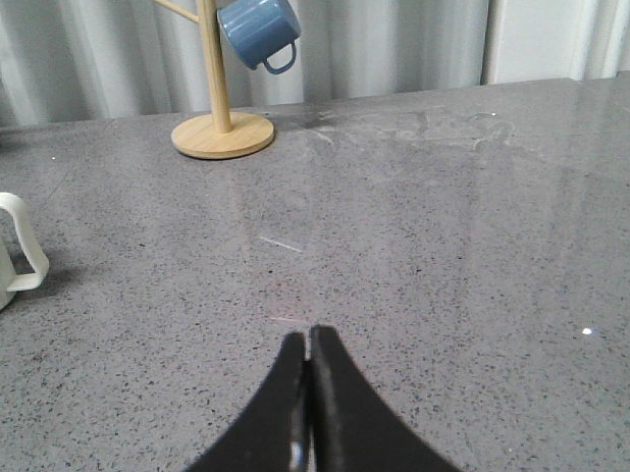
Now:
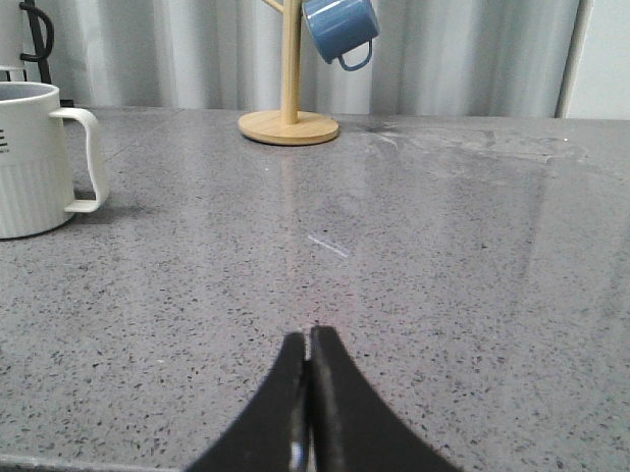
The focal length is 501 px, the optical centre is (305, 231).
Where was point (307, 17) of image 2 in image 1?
[223, 26]
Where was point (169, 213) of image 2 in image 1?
[114, 271]
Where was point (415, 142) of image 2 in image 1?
[351, 137]
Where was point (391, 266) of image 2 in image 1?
[335, 308]
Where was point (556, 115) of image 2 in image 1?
[483, 82]
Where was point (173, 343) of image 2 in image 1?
[136, 440]
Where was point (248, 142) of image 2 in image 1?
[184, 159]
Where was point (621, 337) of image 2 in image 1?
[539, 363]
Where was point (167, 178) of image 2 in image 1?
[107, 223]
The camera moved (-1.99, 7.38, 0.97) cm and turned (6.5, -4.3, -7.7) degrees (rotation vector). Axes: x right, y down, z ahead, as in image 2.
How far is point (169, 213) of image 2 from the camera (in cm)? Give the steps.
Same point in image 1: (114, 271)
Lens distortion: small
Corrected for the turn = (114, 271) rotated by (-6.5, 4.3, 7.7) degrees = (146, 304)
Disparity in y = 304 - 213 = 91 px
Pixels from centre = 304 - 231 = 73 px
Depth = (focal length * move down - pixels from centre * move ahead) / disparity = (501 * 7.38 - 73 * 0.97) / 91 = (3697.38 - 70.81) / 91 = 3626.57 / 91 = 39.9 cm
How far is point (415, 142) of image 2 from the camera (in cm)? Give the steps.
Same point in image 1: (351, 137)
Lens distortion: small
Corrected for the turn = (351, 137) rotated by (-6.5, 4.3, 7.7) degrees = (397, 204)
Disparity in y = 204 - 142 = 62 px
Pixels from centre = 204 - 231 = -27 px
Depth = (focal length * move down - pixels from centre * move ahead) / disparity = (501 * 7.38 - (-27) * 0.97) / 62 = (3697.38 - (-26.19)) / 62 = 3723.57 / 62 = 60.1 cm
